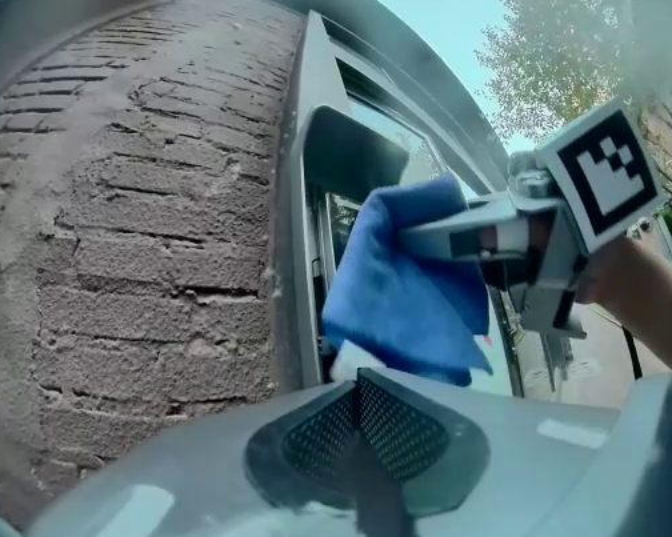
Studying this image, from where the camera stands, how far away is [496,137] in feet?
7.677

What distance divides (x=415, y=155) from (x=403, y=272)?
1.117 metres

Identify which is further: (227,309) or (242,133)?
(242,133)

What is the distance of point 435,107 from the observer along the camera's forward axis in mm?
1917

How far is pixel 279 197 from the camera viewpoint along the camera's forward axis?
0.900 ft

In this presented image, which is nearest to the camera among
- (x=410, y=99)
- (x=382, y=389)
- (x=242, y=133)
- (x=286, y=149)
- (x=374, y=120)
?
(x=382, y=389)

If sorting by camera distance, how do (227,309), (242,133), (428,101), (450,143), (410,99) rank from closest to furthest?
(227,309) < (242,133) < (410,99) < (450,143) < (428,101)

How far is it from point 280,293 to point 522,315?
0.730 feet

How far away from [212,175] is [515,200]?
1.260 ft

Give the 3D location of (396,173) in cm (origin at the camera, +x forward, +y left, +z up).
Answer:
(23.4, -7.5, 12.1)

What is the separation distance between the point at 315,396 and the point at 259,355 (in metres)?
0.181

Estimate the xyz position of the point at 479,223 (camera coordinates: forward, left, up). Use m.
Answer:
(0.109, -0.091, 0.030)

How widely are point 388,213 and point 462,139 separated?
130.86 inches

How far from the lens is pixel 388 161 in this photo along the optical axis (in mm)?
220

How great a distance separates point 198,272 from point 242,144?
0.266 m

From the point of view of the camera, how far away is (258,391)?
21.7cm

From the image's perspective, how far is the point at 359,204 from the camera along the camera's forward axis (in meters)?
0.207

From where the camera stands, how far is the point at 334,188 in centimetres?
20.0

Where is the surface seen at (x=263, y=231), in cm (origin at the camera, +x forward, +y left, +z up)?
(30.4, 11.3, 5.8)

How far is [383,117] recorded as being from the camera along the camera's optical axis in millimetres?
1016

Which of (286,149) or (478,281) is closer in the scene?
(478,281)

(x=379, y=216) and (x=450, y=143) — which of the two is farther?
(x=450, y=143)

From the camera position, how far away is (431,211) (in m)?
0.137
